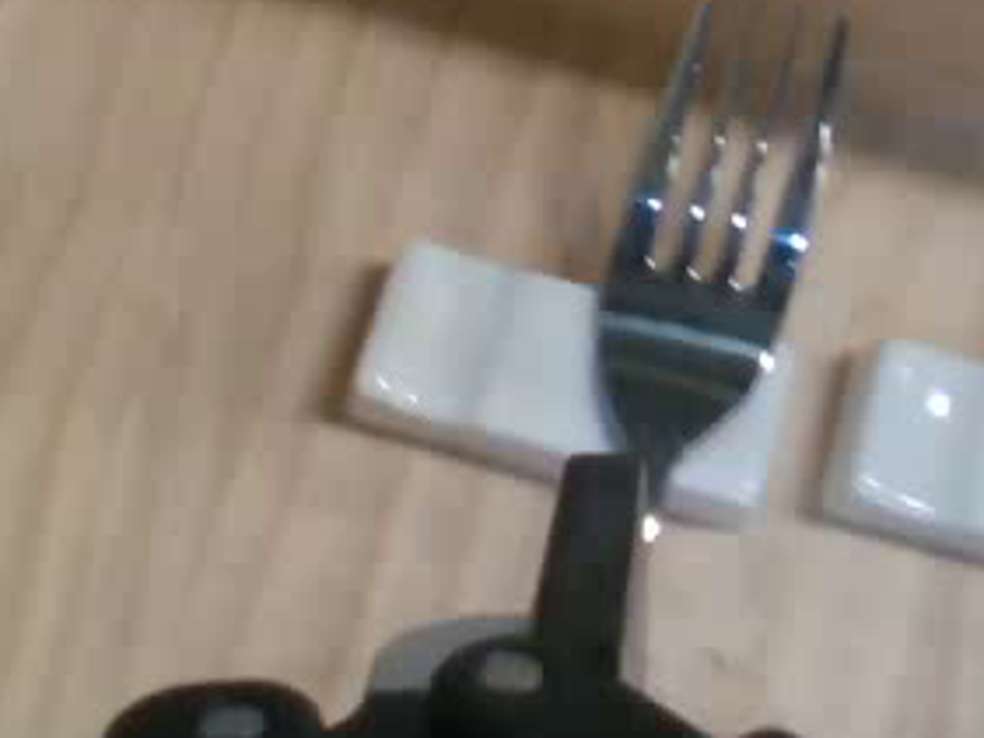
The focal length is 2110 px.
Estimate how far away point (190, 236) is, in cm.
39.4
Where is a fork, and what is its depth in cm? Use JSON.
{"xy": [684, 320], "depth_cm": 37.6}
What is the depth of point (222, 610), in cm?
37.2
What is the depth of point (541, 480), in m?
0.385
